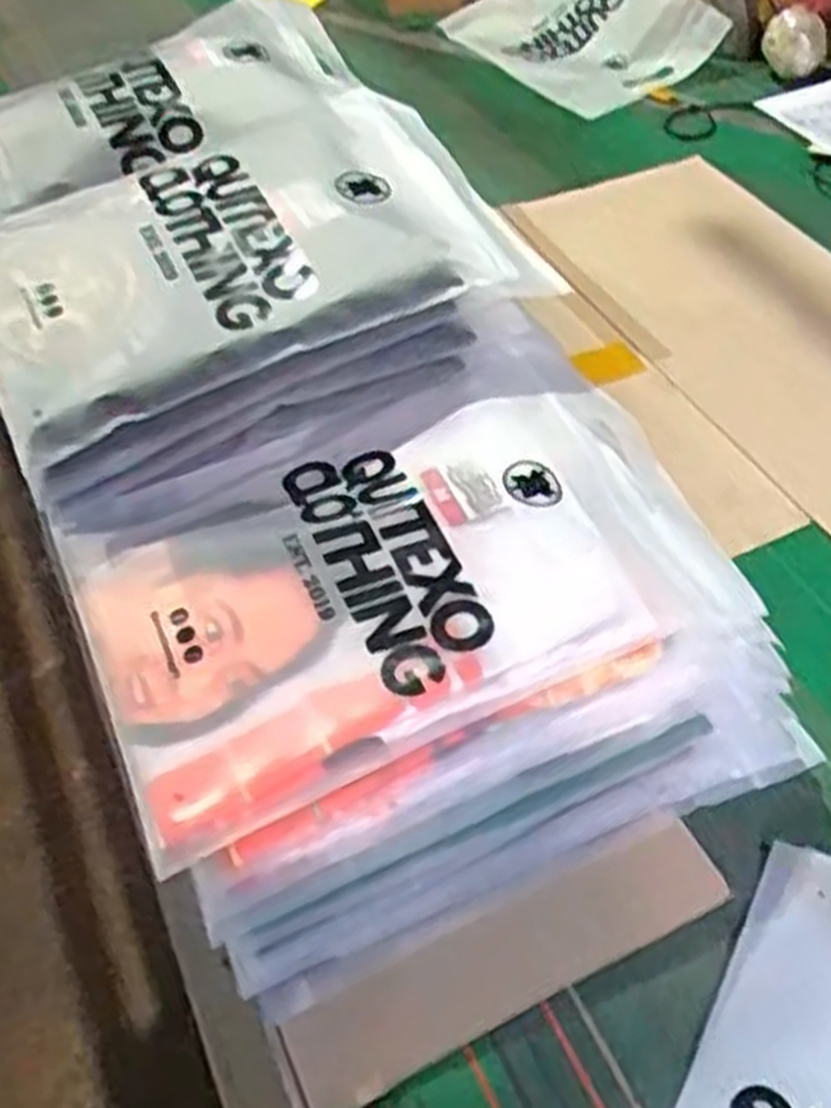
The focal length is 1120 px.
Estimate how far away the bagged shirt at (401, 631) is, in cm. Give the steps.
Endpoints: (91, 654), (667, 477)
True size ≈ 34.6 cm
Apparent size = √((667 - 91)² + (654 - 477)²) = 603 px
Distance from the camera = focal length × true size / apparent size = 1120 × 34.6 / 603 = 64.3 cm
